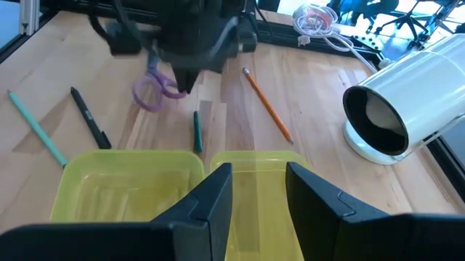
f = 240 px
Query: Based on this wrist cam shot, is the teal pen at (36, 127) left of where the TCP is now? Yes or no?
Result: yes
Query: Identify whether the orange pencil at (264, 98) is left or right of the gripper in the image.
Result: right
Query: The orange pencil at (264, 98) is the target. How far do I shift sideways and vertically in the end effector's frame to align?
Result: right: 1.4 in, then down: 1.5 in
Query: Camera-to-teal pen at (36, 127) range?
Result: 11.8 in
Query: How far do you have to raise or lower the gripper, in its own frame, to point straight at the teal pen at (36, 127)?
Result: down: 1.8 in
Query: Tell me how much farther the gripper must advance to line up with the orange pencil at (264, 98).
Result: 12.3 in
